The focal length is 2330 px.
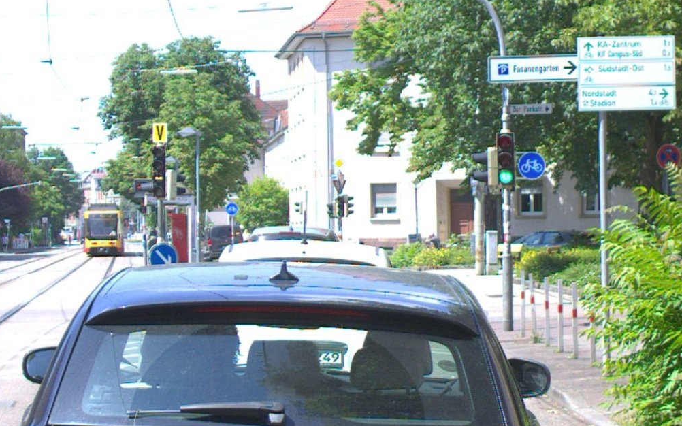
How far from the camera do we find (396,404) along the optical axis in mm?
6926

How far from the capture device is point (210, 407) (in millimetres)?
7448

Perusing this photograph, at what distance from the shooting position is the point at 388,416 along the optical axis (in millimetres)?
7775

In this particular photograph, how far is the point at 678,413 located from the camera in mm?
15965

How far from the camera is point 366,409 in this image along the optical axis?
713cm

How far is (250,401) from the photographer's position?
7962 millimetres
